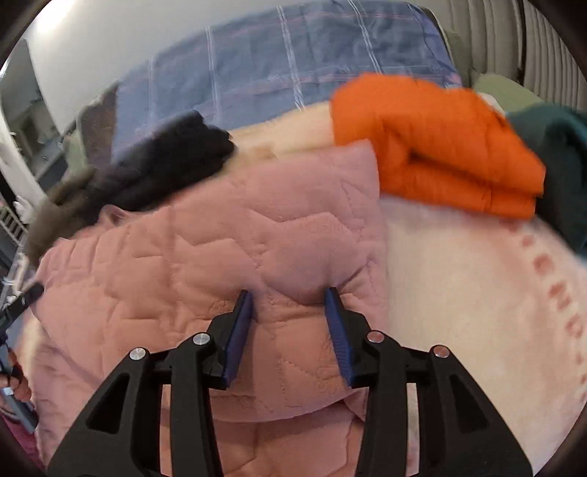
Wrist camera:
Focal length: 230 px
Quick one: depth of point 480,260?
13.4 centimeters.
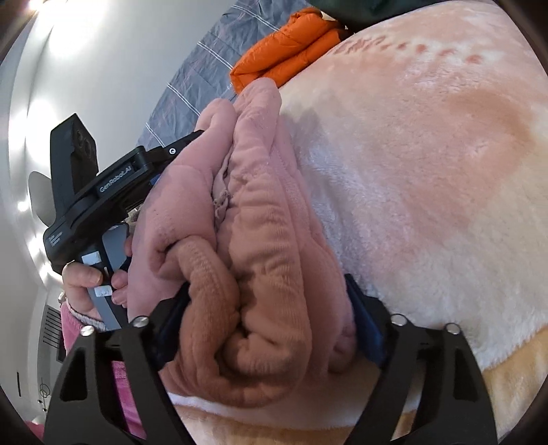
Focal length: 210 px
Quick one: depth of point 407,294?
7.6 centimeters.
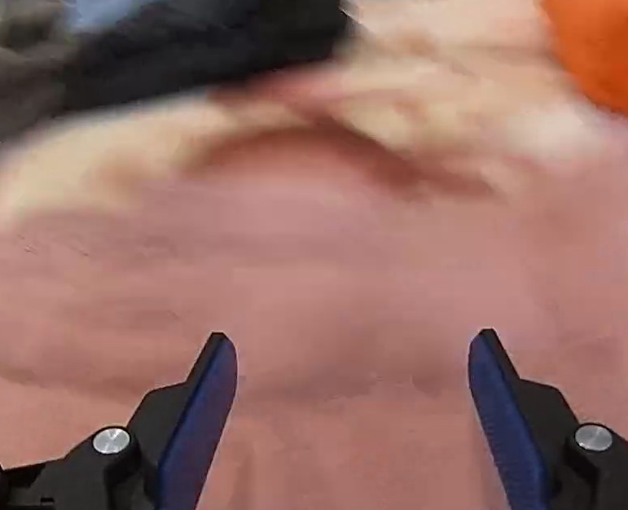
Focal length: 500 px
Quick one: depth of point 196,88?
40.5 centimeters.
